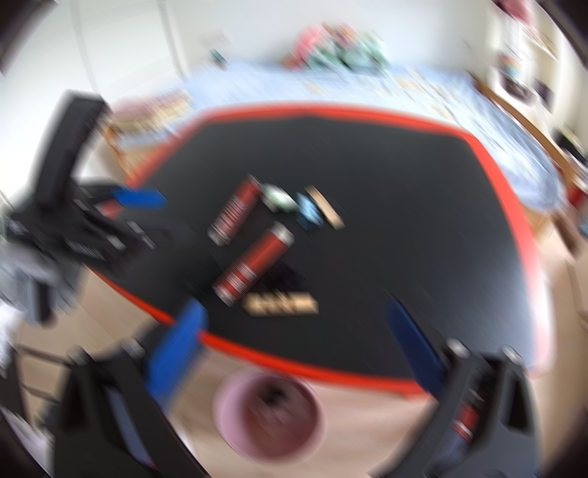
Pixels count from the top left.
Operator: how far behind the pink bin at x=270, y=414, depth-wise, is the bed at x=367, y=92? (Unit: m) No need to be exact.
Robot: 0.27m
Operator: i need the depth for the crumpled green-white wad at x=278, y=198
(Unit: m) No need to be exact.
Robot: 0.25m
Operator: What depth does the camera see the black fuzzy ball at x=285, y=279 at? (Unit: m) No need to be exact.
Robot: 0.18m
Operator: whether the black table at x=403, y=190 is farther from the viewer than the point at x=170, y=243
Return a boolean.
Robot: true
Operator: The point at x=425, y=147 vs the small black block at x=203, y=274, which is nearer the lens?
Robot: the small black block at x=203, y=274
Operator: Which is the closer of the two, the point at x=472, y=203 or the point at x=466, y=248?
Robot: the point at x=466, y=248
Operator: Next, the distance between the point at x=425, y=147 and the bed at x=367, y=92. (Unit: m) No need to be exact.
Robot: 0.57m
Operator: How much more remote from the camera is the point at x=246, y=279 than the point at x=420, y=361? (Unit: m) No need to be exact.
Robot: 0.13m
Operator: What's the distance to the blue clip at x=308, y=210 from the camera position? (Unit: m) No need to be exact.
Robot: 0.25m
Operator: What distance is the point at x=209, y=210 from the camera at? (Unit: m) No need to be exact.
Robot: 0.28m
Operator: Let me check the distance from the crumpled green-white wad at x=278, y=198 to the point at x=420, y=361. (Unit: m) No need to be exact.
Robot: 0.22m
